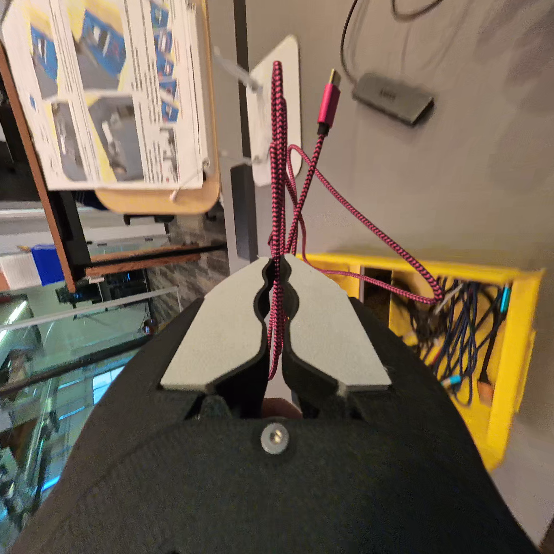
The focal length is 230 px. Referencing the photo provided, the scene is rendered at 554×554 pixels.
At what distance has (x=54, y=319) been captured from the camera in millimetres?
3186

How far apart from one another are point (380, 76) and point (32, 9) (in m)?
0.528

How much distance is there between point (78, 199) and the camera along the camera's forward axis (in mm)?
1853

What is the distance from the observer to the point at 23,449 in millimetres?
3996

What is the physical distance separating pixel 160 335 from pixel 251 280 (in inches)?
1.66

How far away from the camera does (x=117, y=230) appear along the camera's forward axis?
3.457 meters

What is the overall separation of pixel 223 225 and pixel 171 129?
6.457 feet

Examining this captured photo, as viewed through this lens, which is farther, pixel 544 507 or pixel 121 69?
pixel 121 69

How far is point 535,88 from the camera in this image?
0.211 m

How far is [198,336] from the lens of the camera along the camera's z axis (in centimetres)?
7.7

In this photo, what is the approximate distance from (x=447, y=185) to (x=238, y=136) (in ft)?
1.633

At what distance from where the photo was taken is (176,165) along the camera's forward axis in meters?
0.385

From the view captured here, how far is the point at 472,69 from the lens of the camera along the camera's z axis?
0.240 metres

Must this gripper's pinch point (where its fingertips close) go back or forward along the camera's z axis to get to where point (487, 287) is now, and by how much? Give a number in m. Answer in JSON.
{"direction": "forward", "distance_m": 0.122}

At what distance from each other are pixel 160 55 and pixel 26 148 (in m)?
1.357

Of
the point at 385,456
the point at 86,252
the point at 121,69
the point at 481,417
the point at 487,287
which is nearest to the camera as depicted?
the point at 385,456

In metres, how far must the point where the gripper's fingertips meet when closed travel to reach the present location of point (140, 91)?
0.411

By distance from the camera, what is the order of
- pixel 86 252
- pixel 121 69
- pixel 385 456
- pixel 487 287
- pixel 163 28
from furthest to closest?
pixel 86 252, pixel 121 69, pixel 163 28, pixel 487 287, pixel 385 456

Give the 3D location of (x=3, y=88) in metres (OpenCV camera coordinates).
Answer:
(-1.305, -0.900, 1.107)

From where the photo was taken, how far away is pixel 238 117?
57.1cm

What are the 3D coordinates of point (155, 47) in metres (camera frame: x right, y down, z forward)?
(-0.177, -0.336, 0.340)

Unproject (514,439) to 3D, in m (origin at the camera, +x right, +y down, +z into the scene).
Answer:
(0.282, 0.194, 0.276)

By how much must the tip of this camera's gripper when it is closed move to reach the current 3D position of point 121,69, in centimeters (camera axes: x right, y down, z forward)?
(-23.7, -30.6, 21.1)

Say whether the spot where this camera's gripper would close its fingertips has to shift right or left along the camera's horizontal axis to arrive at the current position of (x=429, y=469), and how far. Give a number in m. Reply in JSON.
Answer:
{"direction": "right", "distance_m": 0.029}

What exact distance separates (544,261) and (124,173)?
0.577 m

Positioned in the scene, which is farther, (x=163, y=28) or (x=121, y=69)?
(x=121, y=69)

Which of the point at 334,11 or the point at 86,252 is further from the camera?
the point at 86,252
